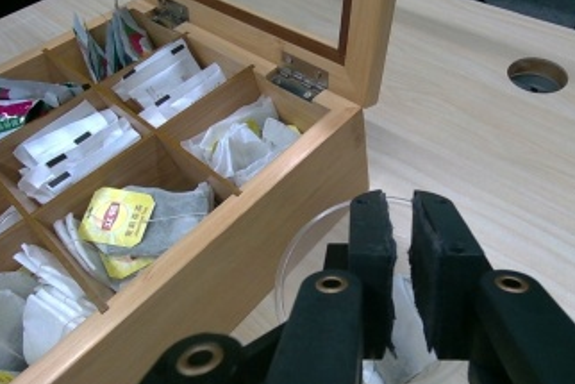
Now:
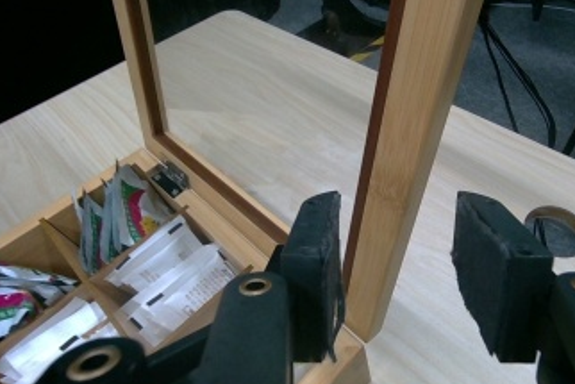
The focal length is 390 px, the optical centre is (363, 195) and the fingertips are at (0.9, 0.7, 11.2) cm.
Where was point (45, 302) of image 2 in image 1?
[55, 106]
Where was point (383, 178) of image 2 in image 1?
out of view
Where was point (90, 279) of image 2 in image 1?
[98, 85]
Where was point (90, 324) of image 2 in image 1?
[101, 126]
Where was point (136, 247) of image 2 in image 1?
[141, 61]
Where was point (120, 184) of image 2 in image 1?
[121, 22]
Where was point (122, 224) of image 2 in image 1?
[125, 42]
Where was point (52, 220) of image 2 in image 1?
[55, 50]
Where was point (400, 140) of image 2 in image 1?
out of view
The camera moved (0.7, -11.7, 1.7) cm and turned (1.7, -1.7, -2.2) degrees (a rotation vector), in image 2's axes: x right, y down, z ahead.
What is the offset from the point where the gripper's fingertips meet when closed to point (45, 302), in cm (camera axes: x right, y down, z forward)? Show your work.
Same point in image 1: (55, 106)
Lens distortion: small
With the camera's turn undone = (55, 106) rotated by (-1.7, 1.7, 2.2) degrees = (79, 109)
Disparity in y = 109 − 302 = -193 px
Pixels from centre = 109 − 195 = -86 px
Depth = (focal length × move down − pixels from centre × move ahead) ÷ disparity = (390 × (-11.7) − (-86) × 1.7) ÷ (-193) = (-4563 − (-146.2)) ÷ (-193) = -4416.8 ÷ (-193) = 22.9 cm
Right of the camera ≈ -18.9 cm
Down from the camera ≈ 6.3 cm
From the fingertips = (right, down, depth) − fingertips = (-18.9, 6.3, 22.9) − (0.9, 0.7, 11.2) = (-19.8, 5.6, 11.7) cm
Between the fingers? no
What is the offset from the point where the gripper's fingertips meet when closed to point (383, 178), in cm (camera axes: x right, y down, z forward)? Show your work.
Same point in image 1: out of view, so can't triangulate
Estimated depth ≈ 14.4 cm
Right of the camera = (x − centre x) × depth ÷ focal length = (383 − 363) × 14.4 ÷ 390 = 0.7 cm
Down from the camera = (y − centre y) × depth ÷ focal length = (178 − 195) × 14.4 ÷ 390 = -0.6 cm
From the fingertips = (right, down, depth) − fingertips = (0.7, -0.6, 14.4) − (0.9, 0.7, 11.2) = (-0.2, -1.3, 3.2) cm
Between the fingers? no
